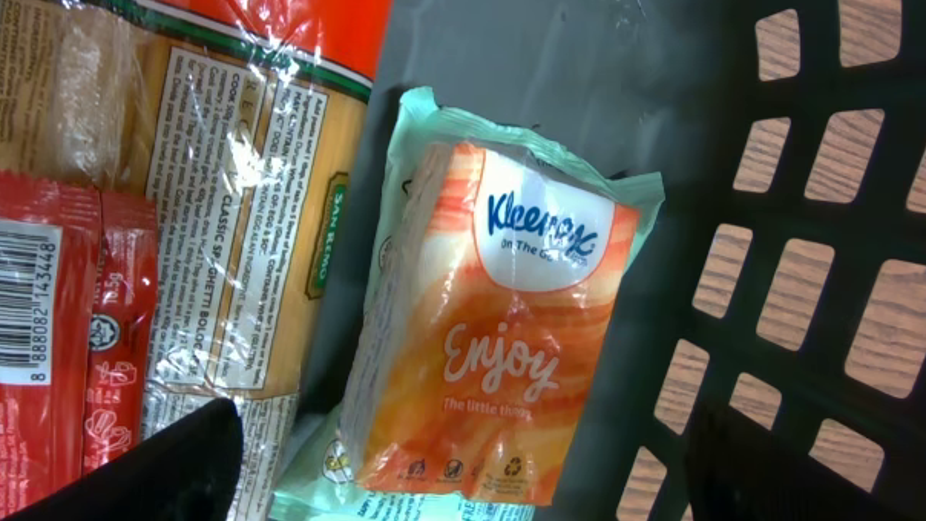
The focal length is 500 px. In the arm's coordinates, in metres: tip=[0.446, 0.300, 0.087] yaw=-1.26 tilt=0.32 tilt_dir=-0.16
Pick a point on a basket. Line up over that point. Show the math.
Basket: pixel (817, 203)
Going straight down, the gripper lands at: (438, 399)
Gap right in the picture ≈ 0.094 m
Gap up in the picture ≈ 0.041 m
Picture right, in the arm's axes = (cos(yaw), sin(yaw)) = (cos(-1.26), sin(-1.26)) = (0.306, -0.952)
Picture up, in the arm's axes = (-sin(yaw), cos(yaw)) = (0.952, 0.306)
Move = gap right × picture right + gap up × picture up = 0.094 × (0.306, -0.952) + 0.041 × (0.952, 0.306) = (0.068, -0.077) m
New position = tip + move = (0.446, 0.300) + (0.068, -0.077) = (0.514, 0.223) m
Length of the move = √(0.068² + (-0.077)²) = 0.103 m
Lined up to begin with (within 0.02 m)? 0.103 ≥ 0.02, so no
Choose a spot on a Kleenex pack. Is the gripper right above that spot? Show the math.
Kleenex pack: pixel (495, 325)
Going straight down, the gripper lands at: (438, 399)
Gap right in the picture ≈ 0.013 m
Gap up in the picture ≈ 0.015 m
Picture right, in the arm's axes = (cos(yaw), sin(yaw)) = (cos(-1.26), sin(-1.26)) = (0.306, -0.952)
Picture up, in the arm's axes = (-sin(yaw), cos(yaw)) = (0.952, 0.306)
Move = gap right × picture right + gap up × picture up = 0.013 × (0.306, -0.952) + 0.015 × (0.952, 0.306) = (0.018, -0.008) m
New position = tip + move = (0.446, 0.300) + (0.018, -0.008) = (0.464, 0.292) m
Length of the move = √(0.018² + (-0.008)²) = 0.01970 m
Lined up (within 0.02 m)? 0.01970 < 0.02, so yes
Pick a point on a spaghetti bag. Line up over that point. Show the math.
Spaghetti bag: pixel (235, 172)
Going straight down, the gripper lands at: (438, 399)
Gap right in the picture ≈ -0.044 m
Gap up in the picture ≈ 0.047 m
Picture right, in the arm's axes = (cos(yaw), sin(yaw)) = (cos(-1.26), sin(-1.26)) = (0.306, -0.952)
Picture up, in the arm's axes = (-sin(yaw), cos(yaw)) = (0.952, 0.306)
Move = gap right × picture right + gap up × picture up = -0.044 × (0.306, -0.952) + 0.047 × (0.952, 0.306) = (0.031, 0.056) m
New position = tip + move = (0.446, 0.300) + (0.031, 0.056) = (0.477, 0.356) m
Length of the move = √(0.031² + 0.056²) = 0.064 m
Lined up to begin with (within 0.02 m)? 0.064 ≥ 0.02, so no
